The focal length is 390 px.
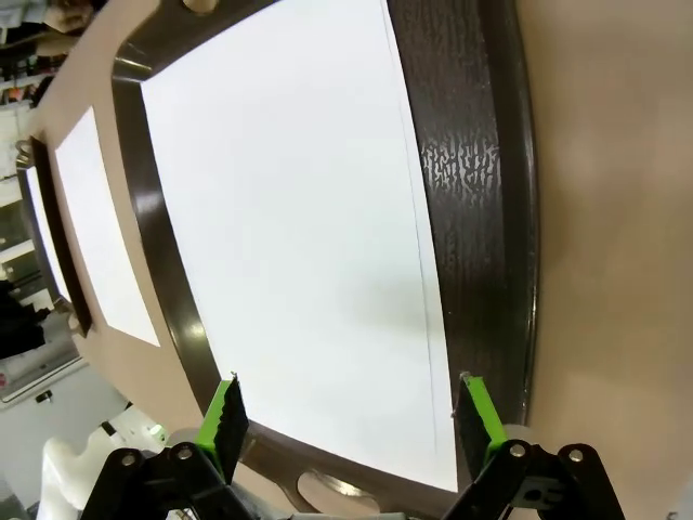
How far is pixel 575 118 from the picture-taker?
117 millimetres

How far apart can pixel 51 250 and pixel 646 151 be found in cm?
92.7

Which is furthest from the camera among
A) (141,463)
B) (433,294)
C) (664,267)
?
(433,294)

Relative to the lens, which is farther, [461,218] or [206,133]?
[206,133]

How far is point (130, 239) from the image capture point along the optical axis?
37.0cm

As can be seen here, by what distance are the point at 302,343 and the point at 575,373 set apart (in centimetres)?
16.3

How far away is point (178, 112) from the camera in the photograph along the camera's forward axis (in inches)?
9.39

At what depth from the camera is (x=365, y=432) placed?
244 millimetres

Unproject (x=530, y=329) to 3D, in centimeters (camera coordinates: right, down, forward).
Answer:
(7.7, 2.5, 15.4)

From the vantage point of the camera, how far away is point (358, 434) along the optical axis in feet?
0.819

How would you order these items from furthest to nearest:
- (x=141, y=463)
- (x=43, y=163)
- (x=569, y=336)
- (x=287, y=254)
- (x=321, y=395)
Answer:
(x=43, y=163), (x=321, y=395), (x=287, y=254), (x=569, y=336), (x=141, y=463)

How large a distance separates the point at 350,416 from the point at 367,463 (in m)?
0.045

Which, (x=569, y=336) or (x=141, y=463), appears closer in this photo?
(x=141, y=463)

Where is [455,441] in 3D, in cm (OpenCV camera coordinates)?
(6.0, 9.6, 20.1)

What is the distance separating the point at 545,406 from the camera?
6.47 inches

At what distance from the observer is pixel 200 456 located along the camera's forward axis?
0.090 m

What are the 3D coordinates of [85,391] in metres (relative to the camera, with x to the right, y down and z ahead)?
(-3.143, 1.424, 3.719)

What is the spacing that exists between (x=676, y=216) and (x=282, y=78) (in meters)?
0.188

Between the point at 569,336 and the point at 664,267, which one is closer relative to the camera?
the point at 664,267

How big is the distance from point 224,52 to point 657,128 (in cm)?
22.0

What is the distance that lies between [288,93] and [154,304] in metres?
0.306

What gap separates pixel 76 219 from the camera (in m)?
0.479

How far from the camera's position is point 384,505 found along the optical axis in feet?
0.873
